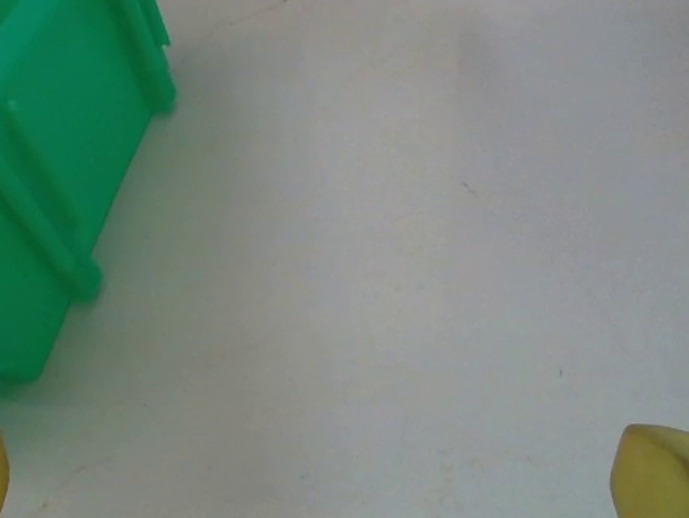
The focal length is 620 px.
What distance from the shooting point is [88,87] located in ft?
0.620

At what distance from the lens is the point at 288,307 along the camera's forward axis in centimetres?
18.6

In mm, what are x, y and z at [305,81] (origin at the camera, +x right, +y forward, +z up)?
(-16, 251, 73)

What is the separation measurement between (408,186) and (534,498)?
10.4 cm

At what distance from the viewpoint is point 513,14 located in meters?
0.266

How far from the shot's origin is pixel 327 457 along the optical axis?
158mm

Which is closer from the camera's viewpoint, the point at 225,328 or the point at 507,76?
the point at 225,328

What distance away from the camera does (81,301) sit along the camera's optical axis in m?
0.191

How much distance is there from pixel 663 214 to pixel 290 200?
11.7cm

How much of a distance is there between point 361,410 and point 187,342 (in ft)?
0.182

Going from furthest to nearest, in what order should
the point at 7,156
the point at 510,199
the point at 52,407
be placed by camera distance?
the point at 510,199, the point at 52,407, the point at 7,156

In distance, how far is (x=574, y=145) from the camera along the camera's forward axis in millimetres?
216

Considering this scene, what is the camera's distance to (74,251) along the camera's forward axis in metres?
0.178

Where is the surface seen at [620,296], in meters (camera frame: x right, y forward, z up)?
(0.077, 0.179, -0.010)

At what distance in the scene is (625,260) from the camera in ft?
0.609

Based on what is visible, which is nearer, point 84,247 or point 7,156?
point 7,156

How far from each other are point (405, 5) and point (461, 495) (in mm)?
214

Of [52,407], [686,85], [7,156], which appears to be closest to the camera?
[7,156]

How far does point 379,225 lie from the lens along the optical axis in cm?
20.1

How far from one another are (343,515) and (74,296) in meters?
0.104

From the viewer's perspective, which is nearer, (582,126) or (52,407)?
(52,407)

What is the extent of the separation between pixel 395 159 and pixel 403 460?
105 mm

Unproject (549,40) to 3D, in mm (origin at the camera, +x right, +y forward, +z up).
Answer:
(83, 253, 89)
